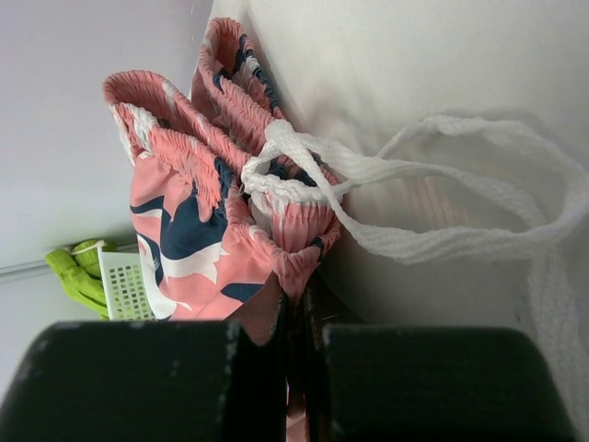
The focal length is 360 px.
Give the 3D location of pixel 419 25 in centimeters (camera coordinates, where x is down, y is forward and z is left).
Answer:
(-5.8, 10.1, -2.9)

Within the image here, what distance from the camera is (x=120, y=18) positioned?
193 mm

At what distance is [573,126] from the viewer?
0.075 m

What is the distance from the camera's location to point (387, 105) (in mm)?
116

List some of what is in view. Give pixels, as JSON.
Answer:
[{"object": "white drawstring", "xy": [442, 236]}]

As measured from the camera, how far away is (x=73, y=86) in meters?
0.236

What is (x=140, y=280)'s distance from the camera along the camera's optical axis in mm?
647

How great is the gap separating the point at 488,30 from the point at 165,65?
0.224 meters

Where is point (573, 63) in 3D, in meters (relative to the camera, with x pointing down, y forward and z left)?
(-0.034, 0.074, -0.052)

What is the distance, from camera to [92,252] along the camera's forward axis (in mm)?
669

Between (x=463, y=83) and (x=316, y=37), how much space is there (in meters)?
0.074

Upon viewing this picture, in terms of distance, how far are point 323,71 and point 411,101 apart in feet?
0.165

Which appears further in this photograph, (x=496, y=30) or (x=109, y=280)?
(x=109, y=280)

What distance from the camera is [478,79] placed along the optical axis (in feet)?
0.292

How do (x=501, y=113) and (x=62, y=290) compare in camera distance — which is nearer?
(x=501, y=113)

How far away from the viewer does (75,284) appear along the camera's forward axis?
65.4 centimetres

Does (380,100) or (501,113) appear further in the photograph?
(380,100)

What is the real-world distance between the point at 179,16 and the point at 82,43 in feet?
0.200
